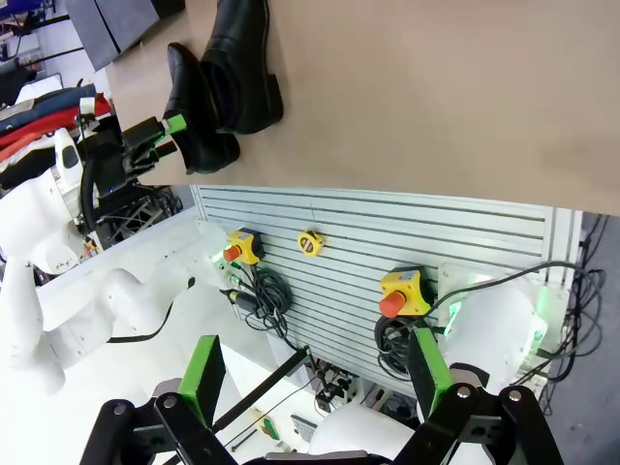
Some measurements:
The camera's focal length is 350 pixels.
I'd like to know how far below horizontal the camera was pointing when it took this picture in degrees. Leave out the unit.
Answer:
39
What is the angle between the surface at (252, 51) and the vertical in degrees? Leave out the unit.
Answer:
8
